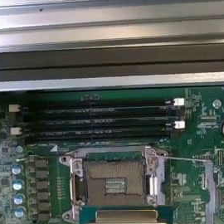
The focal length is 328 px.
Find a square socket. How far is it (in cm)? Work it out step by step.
Pixel: (114, 182)
Edge pixels: (69, 178), (164, 176)
Size in pixels = sqrt((164 - 69)**2 + (178 - 176)**2) = 95 px
Physical size ~ 8.9 cm
Distance from the camera = focal length * physical size / size in pixels = 328 * 8.9 / 95 = 30.7 cm
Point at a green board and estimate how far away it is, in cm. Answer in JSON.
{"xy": [210, 146], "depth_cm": 31.3}
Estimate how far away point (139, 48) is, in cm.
15.6
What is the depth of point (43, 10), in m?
0.33
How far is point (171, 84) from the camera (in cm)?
16.2
